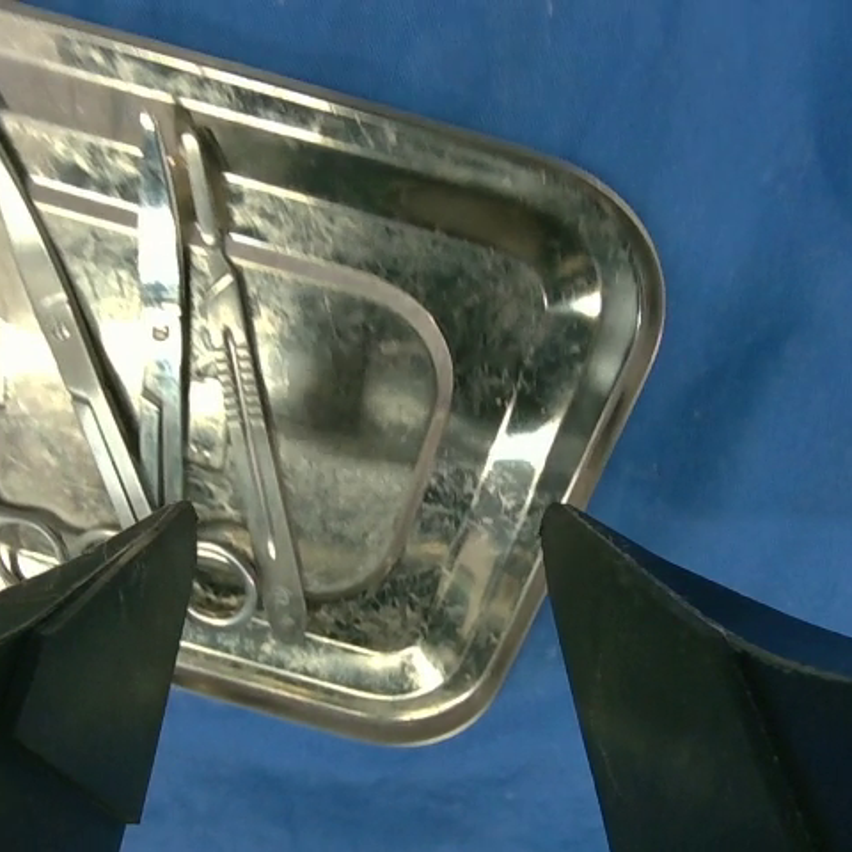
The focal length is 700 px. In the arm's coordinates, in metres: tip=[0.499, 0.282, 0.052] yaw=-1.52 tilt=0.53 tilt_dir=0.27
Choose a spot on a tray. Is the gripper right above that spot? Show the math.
Tray: at (457, 291)
Where the gripper would land: (383, 469)
Offset right in the picture ≈ 0.016 m
Offset up in the picture ≈ 0.044 m
Picture right, in the arm's axes = (cos(yaw), sin(yaw)) = (cos(-1.52), sin(-1.52)) = (0.051, -0.999)
Picture up, in the arm's axes = (-sin(yaw), cos(yaw)) = (0.999, 0.051)
Move = offset right · picture right + offset up · picture up = 0.016 · (0.051, -0.999) + 0.044 · (0.999, 0.051) = (0.045, -0.014) m
Target = tip + move = (0.499, 0.282) + (0.045, -0.014) = (0.544, 0.268) m
Length of the move = √(0.045² + (-0.014)²) = 0.047 m
Lined up (within 0.02 m)? 0.047 ≥ 0.02, so no
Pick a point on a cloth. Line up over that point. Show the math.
Cloth: at (760, 128)
Where the gripper would land: (383, 469)
Offset right in the picture ≈ 0.073 m
Offset up in the picture ≈ 0.077 m
Picture right, in the arm's axes = (cos(yaw), sin(yaw)) = (cos(-1.52), sin(-1.52)) = (0.051, -0.999)
Picture up, in the arm's axes = (-sin(yaw), cos(yaw)) = (0.999, 0.051)
Move = offset right · picture right + offset up · picture up = 0.073 · (0.051, -0.999) + 0.077 · (0.999, 0.051) = (0.081, -0.069) m
Target = tip + move = (0.499, 0.282) + (0.081, -0.069) = (0.580, 0.213) m
Length of the move = √(0.081² + (-0.069)²) = 0.106 m
Lined up to begin with (within 0.02 m)? 0.106 ≥ 0.02, so no
